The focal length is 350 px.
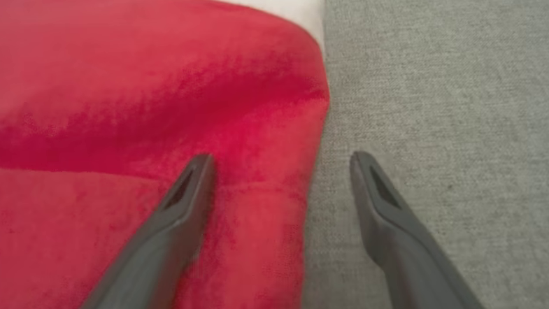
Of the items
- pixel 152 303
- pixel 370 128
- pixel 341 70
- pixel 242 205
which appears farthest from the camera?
pixel 341 70

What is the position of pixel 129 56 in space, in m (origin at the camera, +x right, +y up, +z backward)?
(-0.045, 0.030, -0.107)

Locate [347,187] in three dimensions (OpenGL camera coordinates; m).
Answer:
(0.024, -0.010, -0.110)

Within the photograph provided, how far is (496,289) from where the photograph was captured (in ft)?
0.277

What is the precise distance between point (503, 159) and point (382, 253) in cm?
5.7

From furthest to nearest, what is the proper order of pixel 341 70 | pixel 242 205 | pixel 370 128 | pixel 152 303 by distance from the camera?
pixel 341 70 → pixel 370 128 → pixel 242 205 → pixel 152 303

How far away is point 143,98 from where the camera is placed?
10.2 centimetres

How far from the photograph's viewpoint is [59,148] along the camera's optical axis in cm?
10.4

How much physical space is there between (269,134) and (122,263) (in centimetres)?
5.7

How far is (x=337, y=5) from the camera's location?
0.171 metres

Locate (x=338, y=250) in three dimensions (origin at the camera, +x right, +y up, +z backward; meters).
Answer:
(0.019, -0.028, -0.098)

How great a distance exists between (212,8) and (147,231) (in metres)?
0.075

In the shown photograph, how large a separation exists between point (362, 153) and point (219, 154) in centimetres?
4.6

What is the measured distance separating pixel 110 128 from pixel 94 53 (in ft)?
0.088

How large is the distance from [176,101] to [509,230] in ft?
0.343

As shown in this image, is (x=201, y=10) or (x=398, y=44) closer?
(x=201, y=10)

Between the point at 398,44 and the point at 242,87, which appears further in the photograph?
the point at 398,44

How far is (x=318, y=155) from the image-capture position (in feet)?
0.388

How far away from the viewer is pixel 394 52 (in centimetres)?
14.2

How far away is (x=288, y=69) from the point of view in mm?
112

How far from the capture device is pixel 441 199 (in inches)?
3.96

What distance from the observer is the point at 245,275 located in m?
0.085

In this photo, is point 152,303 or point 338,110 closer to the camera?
point 152,303
